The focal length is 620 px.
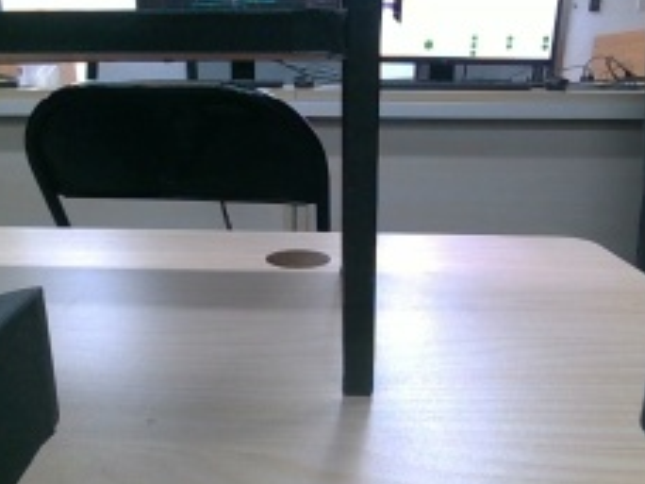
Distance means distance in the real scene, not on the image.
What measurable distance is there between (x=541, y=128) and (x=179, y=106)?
102.1 centimetres

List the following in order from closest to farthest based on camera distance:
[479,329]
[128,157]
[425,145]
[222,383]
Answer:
[222,383], [479,329], [128,157], [425,145]

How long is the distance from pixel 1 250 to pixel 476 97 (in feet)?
4.082

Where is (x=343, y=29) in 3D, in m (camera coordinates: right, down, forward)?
(0.006, -0.067, 0.199)

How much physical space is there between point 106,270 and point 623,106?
1.408 metres

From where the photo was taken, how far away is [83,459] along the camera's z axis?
19.3cm

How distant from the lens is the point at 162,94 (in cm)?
77.9

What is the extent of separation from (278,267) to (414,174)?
3.805 ft

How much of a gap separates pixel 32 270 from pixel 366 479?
0.320 meters

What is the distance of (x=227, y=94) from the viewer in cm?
77.8

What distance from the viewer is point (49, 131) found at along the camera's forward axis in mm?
805

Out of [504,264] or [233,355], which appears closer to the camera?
[233,355]

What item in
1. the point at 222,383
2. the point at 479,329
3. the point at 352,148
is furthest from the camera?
the point at 479,329

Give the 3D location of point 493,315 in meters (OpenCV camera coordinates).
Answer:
(0.093, 0.040, 0.341)

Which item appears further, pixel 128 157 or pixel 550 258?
pixel 128 157

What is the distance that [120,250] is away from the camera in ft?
1.559

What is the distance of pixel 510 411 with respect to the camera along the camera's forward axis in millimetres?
232

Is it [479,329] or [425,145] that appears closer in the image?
[479,329]

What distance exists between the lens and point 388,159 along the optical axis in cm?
154.7

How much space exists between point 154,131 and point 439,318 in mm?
579

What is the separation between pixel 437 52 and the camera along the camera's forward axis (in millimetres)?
1805

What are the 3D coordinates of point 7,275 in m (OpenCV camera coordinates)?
(-0.213, 0.023, 0.404)

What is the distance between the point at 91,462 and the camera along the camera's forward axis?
0.626ft
